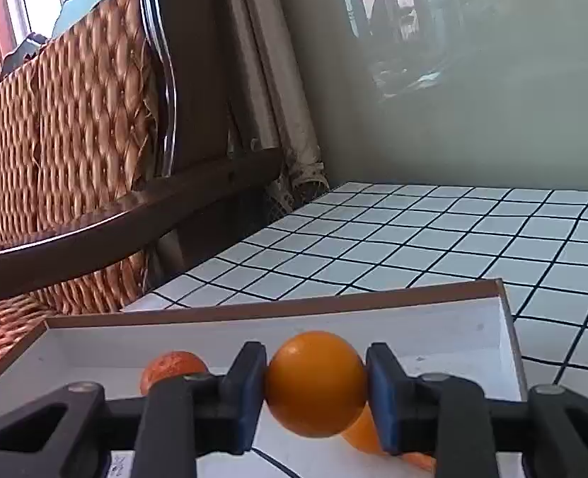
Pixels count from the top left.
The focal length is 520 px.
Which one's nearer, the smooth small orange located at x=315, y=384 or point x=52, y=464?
point x=52, y=464
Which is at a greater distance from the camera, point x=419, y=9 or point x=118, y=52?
point x=118, y=52
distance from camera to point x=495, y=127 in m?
0.557
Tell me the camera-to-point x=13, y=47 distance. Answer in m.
1.742
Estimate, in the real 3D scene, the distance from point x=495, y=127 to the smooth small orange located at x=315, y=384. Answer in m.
0.512
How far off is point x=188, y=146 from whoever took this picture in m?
0.662
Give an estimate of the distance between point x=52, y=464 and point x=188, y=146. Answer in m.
0.626
